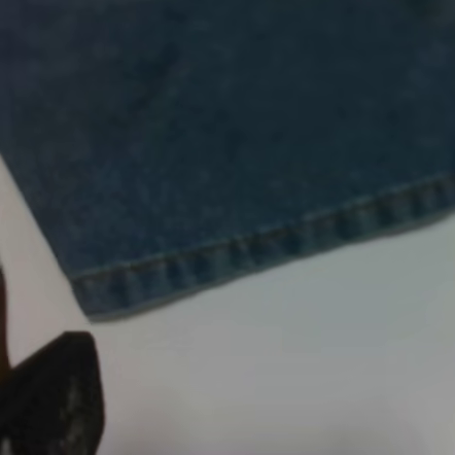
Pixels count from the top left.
From the tips of the fingers, how far forward along the approach axis is the denim hem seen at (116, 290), in cm? Return JSON. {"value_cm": 12.1}
Before grasping the denim hem, should you move the gripper right? Return JSON. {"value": false}
